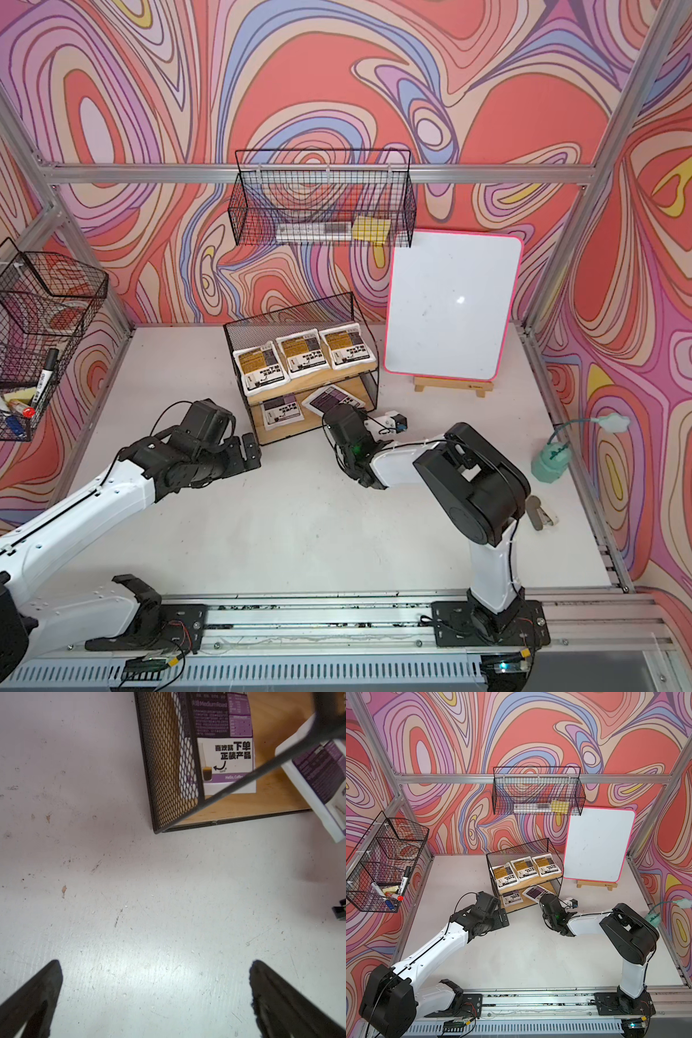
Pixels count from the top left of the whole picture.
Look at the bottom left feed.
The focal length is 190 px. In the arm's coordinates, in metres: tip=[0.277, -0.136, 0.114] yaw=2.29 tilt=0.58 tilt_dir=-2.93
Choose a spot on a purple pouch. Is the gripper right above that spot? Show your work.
Purple pouch: pixel (320, 769)
Going straight down, the gripper lands at: (123, 920)
Error right in the image ≈ 0.206 m
Error up in the image ≈ 0.148 m
Image right, in the arm's axes = (cos(yaw), sin(yaw)) = (cos(2.29), sin(2.29)) = (-0.659, 0.752)
Image up, in the arm's axes = (-sin(yaw), cos(yaw)) = (-0.752, -0.659)
Move = error right × image right + error up × image up = 0.206 × (-0.659, 0.752) + 0.148 × (-0.752, -0.659) = (-0.247, 0.057) m
Goal = tip + move = (0.277, -0.136) + (-0.247, 0.057) = (0.030, -0.079) m
Distance to move = √((-0.247)² + 0.057²) = 0.253 m
Lined up (within 0.02 m)? 0.253 ≥ 0.02, so no
